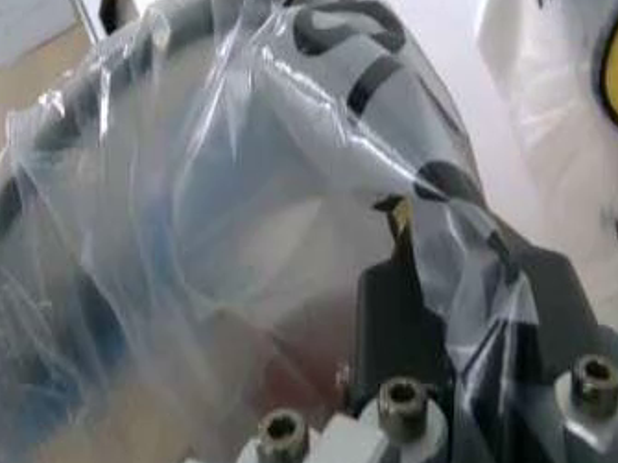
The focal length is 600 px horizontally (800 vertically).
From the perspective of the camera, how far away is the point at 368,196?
13.2 centimetres

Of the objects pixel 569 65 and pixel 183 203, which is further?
pixel 569 65

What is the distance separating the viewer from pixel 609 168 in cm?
41.7

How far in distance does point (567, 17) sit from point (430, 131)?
1.123 feet

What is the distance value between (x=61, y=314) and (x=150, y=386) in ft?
0.107

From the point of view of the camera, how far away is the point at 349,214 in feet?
0.476

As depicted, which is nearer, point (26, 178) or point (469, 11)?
point (26, 178)

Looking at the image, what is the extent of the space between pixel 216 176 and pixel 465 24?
1.305 ft

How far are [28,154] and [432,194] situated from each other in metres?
0.133

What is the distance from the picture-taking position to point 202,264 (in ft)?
0.586

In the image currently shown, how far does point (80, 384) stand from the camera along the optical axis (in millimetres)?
205

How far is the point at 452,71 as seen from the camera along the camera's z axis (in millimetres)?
535

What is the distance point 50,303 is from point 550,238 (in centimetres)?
41.3

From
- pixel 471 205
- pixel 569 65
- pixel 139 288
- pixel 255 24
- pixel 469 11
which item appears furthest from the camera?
pixel 469 11

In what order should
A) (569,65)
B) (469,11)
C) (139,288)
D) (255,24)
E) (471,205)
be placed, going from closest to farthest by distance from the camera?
(471,205) → (255,24) → (139,288) → (569,65) → (469,11)

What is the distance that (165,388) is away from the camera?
0.196m

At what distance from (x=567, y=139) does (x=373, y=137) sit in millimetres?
368

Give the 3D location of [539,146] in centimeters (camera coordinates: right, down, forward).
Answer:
(18.9, -5.2, 47.0)

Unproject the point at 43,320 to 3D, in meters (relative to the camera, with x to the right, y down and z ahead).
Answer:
(-0.084, 0.021, 0.202)

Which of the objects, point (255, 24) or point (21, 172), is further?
point (21, 172)

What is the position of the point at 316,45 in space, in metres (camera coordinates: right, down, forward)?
(0.002, -0.033, 0.142)

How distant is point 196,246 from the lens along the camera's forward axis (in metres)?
0.177

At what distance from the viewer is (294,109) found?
0.470 feet
